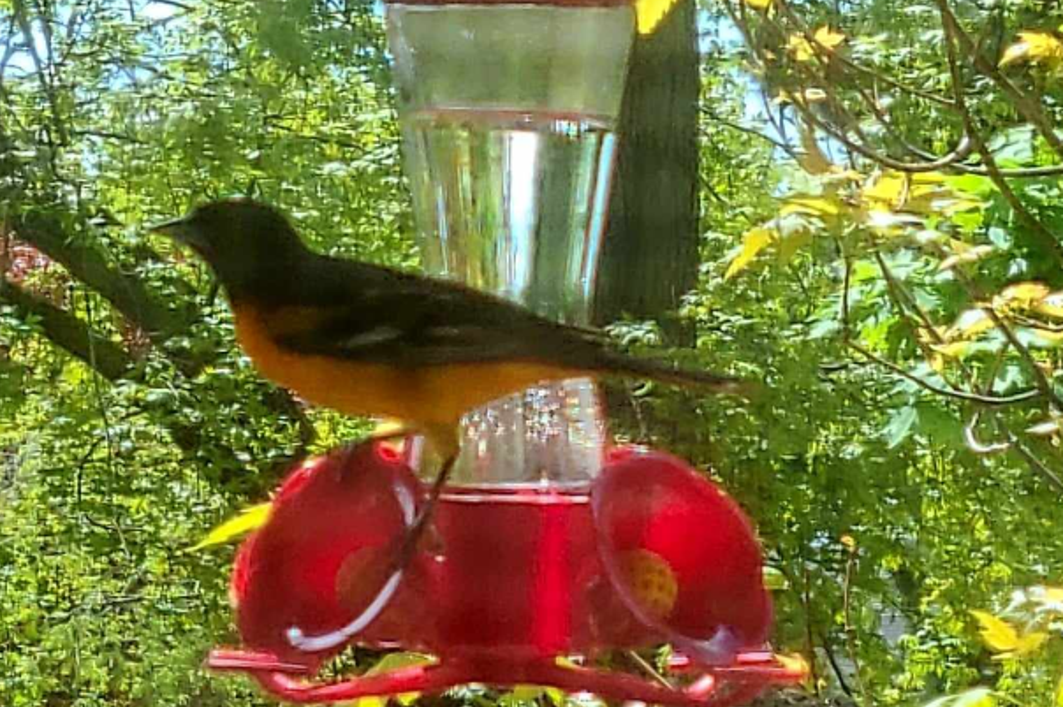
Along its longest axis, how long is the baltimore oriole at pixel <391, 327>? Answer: 177 millimetres.
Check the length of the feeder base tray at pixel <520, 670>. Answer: 169 millimetres.
